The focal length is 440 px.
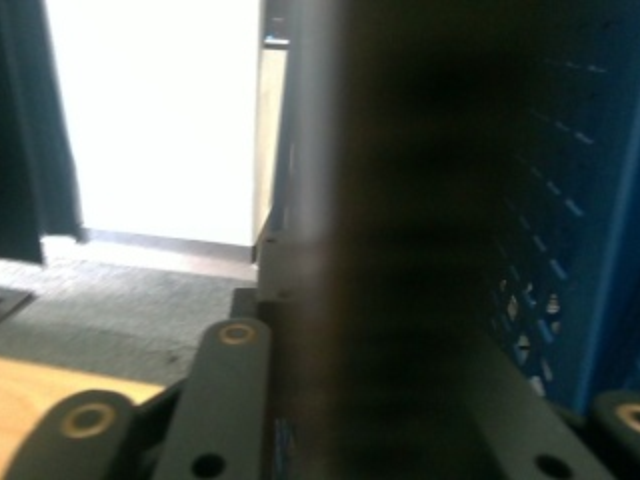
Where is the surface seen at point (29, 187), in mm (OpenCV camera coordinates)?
(-839, -153, 1178)

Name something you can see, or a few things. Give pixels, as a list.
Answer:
- blue perforated basket [619, 201]
- dark blurred upright wall [399, 201]

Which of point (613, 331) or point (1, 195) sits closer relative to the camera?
point (613, 331)

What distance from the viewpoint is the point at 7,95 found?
3.507 feet

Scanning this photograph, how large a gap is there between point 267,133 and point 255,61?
24.9cm

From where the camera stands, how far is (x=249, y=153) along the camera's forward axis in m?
1.62

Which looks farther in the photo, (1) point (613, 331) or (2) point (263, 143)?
(2) point (263, 143)

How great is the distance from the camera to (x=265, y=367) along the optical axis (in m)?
0.07

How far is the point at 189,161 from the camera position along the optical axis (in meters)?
1.63

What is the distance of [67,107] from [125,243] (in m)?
0.58

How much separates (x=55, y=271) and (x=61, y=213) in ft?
0.81

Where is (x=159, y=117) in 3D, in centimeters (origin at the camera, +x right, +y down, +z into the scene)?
(-59.8, -45.7, 156.4)

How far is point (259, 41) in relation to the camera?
4.792ft

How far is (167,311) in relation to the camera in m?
1.42

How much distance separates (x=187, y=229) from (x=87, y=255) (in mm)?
412

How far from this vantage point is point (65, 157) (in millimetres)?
1583

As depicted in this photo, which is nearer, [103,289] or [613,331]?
[613,331]

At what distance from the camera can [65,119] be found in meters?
1.55
